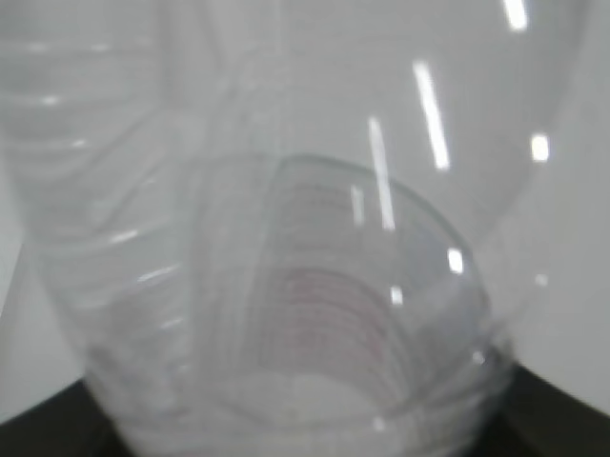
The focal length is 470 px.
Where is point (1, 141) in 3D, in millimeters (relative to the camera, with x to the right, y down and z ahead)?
(-238, -55, 367)

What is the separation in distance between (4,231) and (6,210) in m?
0.017

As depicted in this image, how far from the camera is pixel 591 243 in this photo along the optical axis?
0.323m

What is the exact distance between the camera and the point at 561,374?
300 millimetres

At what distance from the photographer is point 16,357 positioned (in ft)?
1.241

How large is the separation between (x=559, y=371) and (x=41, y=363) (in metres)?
0.381

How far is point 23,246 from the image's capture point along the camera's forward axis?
404mm

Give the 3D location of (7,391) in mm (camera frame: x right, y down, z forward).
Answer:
(-235, 141, 368)

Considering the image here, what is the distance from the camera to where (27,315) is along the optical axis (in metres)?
0.390

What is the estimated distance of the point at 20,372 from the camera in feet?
1.226

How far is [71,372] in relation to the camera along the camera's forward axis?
1.223 ft

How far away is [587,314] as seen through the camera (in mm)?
307

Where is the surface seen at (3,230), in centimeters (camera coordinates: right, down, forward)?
(-24.3, 1.6, 37.7)

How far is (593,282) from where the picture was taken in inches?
12.35

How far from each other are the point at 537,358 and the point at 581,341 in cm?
3.0
